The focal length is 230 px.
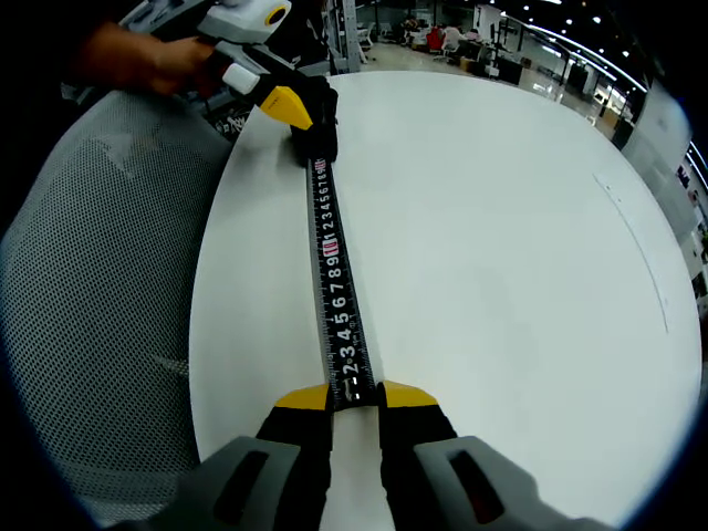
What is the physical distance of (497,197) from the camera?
7.48 inches

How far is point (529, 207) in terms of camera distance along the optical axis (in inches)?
7.23

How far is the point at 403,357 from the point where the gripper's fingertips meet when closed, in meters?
0.026

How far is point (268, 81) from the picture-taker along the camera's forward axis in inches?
5.41

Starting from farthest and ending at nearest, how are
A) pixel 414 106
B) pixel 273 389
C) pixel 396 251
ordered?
1. pixel 414 106
2. pixel 396 251
3. pixel 273 389

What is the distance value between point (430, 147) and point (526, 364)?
0.234 metres

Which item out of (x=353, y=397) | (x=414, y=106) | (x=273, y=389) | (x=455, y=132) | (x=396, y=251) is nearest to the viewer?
(x=353, y=397)

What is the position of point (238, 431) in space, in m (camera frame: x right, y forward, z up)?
(-0.079, 0.113, -0.105)

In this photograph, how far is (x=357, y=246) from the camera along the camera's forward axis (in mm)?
172

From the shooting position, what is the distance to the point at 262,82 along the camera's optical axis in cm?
13.6

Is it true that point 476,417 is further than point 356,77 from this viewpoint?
No

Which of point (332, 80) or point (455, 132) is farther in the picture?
point (332, 80)

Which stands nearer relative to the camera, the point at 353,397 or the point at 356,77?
the point at 353,397

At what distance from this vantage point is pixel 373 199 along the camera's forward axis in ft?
0.635

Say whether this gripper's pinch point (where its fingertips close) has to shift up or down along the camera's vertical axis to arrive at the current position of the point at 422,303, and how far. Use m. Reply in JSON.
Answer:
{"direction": "up", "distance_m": 0.042}

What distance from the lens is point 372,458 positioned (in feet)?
0.343

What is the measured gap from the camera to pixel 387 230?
0.581 feet

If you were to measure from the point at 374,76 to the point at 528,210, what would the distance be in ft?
1.463

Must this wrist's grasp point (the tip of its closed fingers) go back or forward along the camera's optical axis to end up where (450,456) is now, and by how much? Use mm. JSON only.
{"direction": "back", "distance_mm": 76}

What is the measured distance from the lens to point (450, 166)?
8.36 inches

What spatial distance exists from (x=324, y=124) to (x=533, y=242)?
0.219 metres

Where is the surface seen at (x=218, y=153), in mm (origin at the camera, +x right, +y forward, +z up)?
(-199, 258, 171)

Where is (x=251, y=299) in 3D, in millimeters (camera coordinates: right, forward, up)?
(-78, 158, -19)

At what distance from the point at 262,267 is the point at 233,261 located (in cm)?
3.0

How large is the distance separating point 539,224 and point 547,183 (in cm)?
9.0

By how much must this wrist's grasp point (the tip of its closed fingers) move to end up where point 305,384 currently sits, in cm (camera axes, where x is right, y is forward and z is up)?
(-3.6, 0.3, -0.6)

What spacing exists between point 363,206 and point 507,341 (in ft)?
0.500
